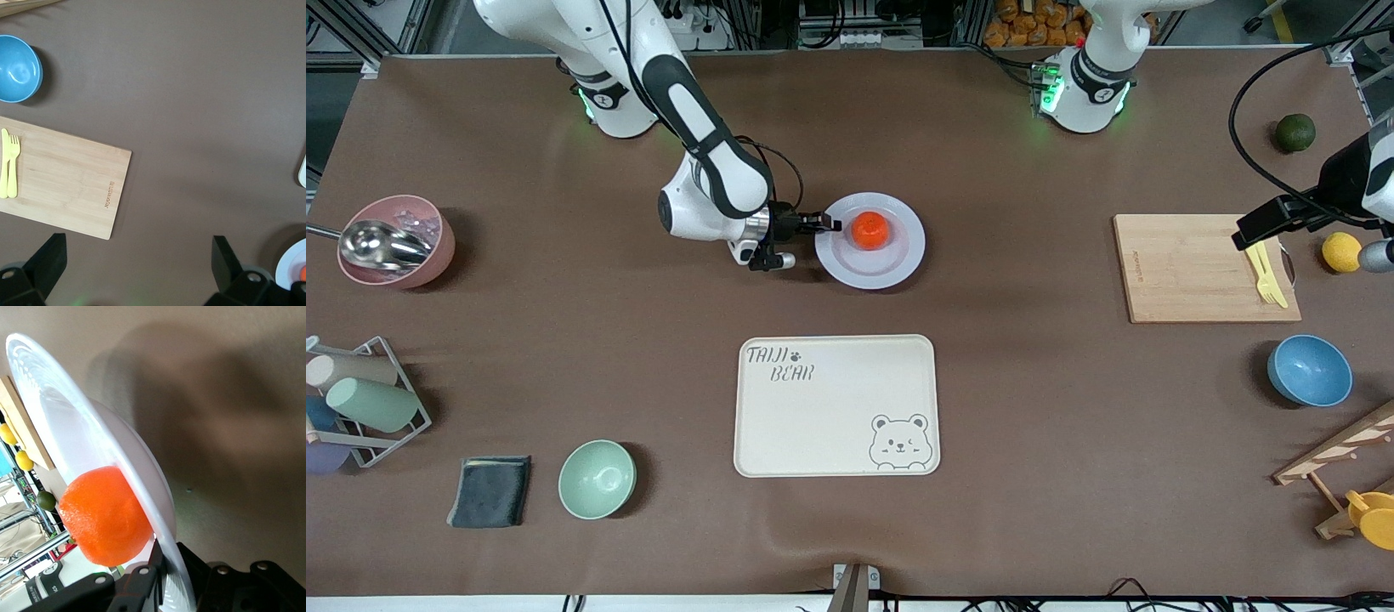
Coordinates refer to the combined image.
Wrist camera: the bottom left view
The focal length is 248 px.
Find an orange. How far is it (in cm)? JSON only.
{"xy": [105, 516], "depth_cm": 15.2}
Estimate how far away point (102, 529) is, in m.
0.150
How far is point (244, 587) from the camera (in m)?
0.102
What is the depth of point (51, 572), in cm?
60.1
